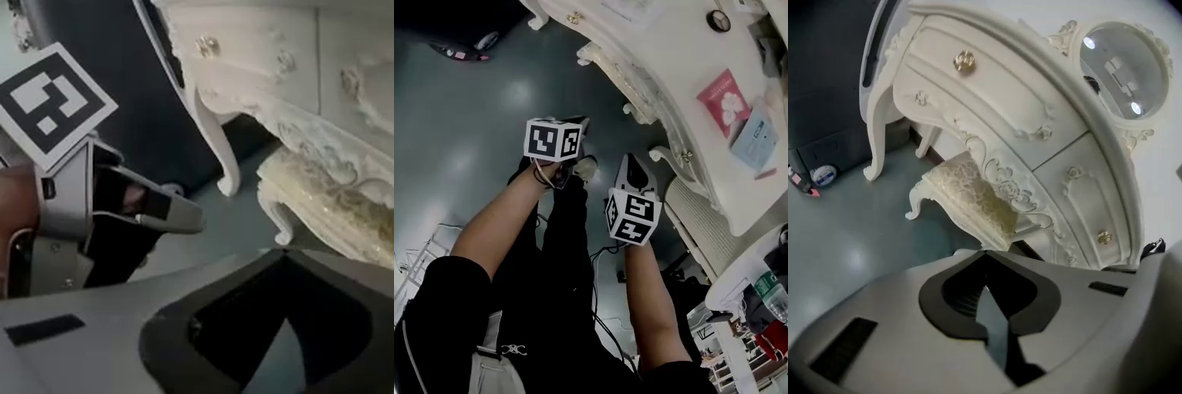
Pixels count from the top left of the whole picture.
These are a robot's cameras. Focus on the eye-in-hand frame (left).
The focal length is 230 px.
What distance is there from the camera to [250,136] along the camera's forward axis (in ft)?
3.40

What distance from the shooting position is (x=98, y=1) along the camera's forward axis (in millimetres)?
534

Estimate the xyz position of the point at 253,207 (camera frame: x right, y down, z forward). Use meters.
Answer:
(0.225, 0.048, 0.943)

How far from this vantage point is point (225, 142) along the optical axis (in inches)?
30.87

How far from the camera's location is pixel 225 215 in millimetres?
983

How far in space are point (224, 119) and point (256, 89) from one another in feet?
2.08

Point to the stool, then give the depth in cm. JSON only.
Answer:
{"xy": [349, 210], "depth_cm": 32.8}

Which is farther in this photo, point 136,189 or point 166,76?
point 166,76

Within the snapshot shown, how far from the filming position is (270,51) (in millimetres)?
217

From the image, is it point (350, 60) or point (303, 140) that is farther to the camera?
point (303, 140)

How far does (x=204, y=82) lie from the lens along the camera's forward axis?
41.9cm

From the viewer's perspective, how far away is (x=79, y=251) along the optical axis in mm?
164

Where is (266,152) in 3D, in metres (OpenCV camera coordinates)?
(0.322, -0.203, 1.042)

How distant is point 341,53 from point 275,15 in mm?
86

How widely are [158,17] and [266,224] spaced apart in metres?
0.82

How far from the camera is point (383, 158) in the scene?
0.16 meters

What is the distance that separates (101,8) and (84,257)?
0.71 m

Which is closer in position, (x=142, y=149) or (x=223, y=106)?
(x=223, y=106)
